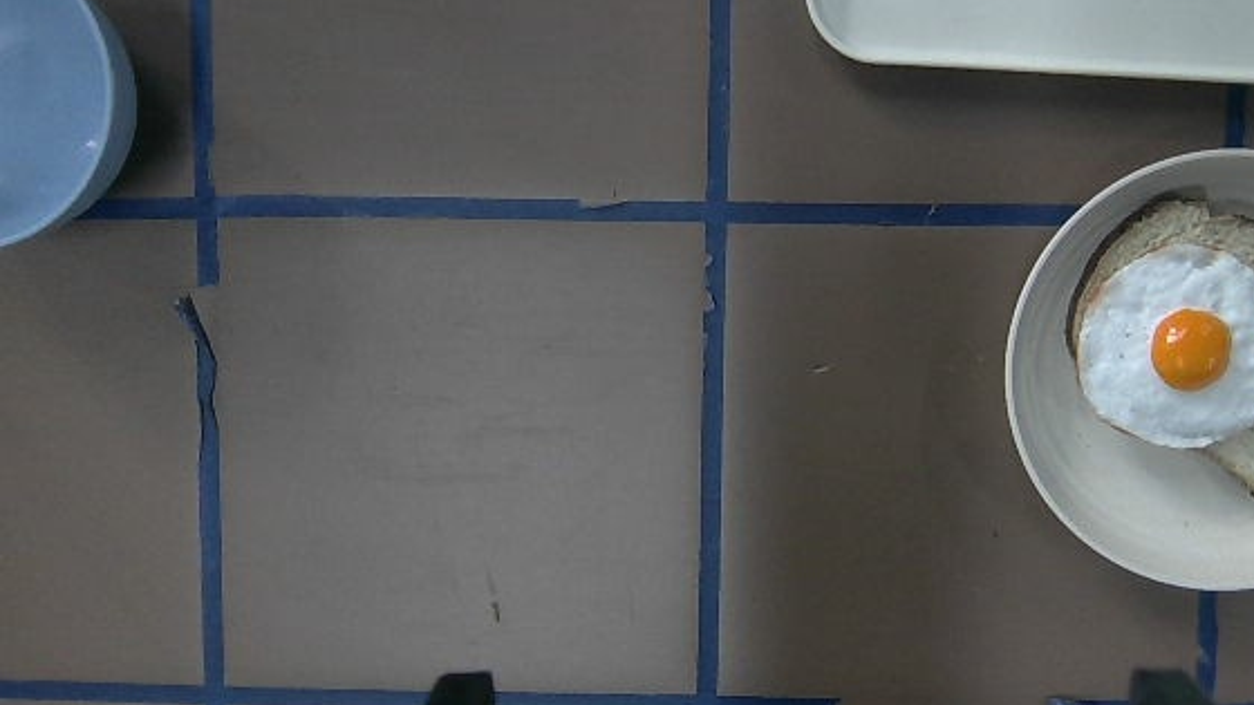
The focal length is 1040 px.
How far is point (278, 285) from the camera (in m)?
0.492
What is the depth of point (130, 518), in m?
0.501
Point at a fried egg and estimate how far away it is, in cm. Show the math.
Pixel: (1181, 334)
Endpoints: (1181, 245), (1181, 446)
Apparent size = 446 - 245 = 201 px
Actual size ≈ 9.0 cm
Distance = focal length * actual size / apparent size = 1040 * 9.0 / 201 = 46.6 cm
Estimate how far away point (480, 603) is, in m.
0.502
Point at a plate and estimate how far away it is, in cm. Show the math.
Pixel: (1167, 513)
Endpoints: (1219, 151), (1219, 589)
Apparent size = 589 - 151 = 438 px
Actual size ≈ 19.9 cm
Distance = focal length * actual size / apparent size = 1040 * 19.9 / 438 = 47.3 cm
